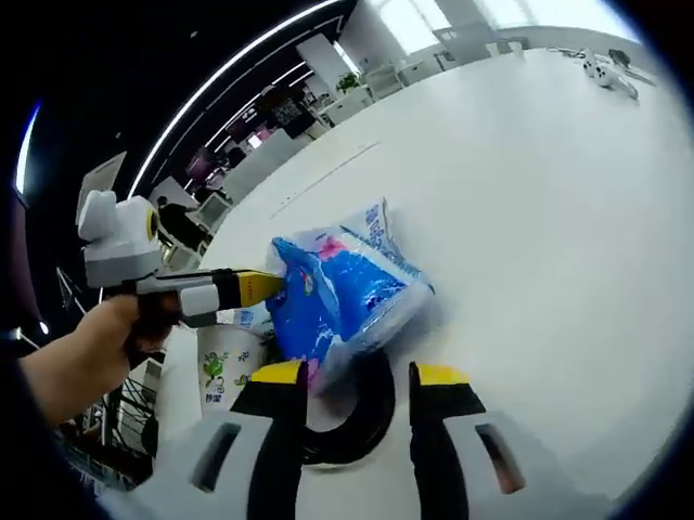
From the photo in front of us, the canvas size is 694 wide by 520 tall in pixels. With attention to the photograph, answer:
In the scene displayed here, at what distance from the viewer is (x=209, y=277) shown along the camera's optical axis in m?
0.142

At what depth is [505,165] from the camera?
0.182 meters

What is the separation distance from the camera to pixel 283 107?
6.684 feet

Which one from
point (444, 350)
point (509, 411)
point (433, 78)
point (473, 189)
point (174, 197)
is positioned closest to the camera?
point (509, 411)

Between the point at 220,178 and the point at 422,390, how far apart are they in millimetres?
3759

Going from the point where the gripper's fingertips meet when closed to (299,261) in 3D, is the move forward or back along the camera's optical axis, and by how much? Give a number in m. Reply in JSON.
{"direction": "forward", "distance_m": 0.047}

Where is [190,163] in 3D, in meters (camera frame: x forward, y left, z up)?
(2.543, 2.566, 1.543)

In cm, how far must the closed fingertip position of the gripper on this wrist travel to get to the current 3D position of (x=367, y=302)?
3.4

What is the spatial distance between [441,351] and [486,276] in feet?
0.187

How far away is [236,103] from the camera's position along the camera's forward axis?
354.3cm

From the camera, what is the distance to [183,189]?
4.045 m

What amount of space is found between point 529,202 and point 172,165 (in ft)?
20.058

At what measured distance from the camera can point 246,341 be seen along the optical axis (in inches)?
6.60

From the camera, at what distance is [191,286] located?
0.126 metres

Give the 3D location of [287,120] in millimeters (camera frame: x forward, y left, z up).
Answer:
(2152, 799, 1635)

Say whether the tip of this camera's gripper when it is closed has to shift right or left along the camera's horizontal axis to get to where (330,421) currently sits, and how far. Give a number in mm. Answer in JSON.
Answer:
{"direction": "left", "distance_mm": 30}

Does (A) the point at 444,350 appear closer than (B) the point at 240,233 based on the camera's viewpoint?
Yes

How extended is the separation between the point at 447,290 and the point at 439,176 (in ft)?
0.482

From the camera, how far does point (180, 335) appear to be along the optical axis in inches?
16.44

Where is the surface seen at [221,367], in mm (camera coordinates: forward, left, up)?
(142, 106, -82)

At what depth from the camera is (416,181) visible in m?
0.247

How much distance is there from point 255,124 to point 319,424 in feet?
11.646

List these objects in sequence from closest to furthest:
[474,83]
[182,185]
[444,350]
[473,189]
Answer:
[444,350] < [473,189] < [474,83] < [182,185]

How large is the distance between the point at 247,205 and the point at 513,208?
34.21 inches

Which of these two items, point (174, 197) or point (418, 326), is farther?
point (174, 197)

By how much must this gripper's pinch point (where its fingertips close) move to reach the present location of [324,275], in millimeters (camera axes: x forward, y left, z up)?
(26, 34, 47)

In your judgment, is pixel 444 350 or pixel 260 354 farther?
pixel 260 354
